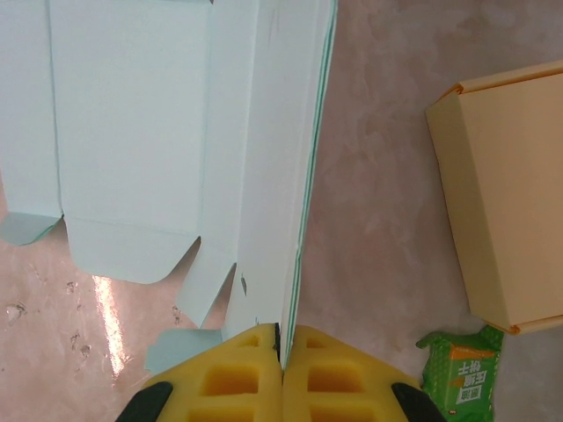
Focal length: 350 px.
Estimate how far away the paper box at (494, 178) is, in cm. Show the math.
True size ≈ 15.1 cm
Endpoints: (494, 75), (494, 324)
Apparent size = 324 - 75 = 249 px
Distance = focal length * true size / apparent size = 350 * 15.1 / 249 = 21.2 cm
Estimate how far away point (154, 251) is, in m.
0.231
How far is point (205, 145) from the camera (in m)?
0.224
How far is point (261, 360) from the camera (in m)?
0.071
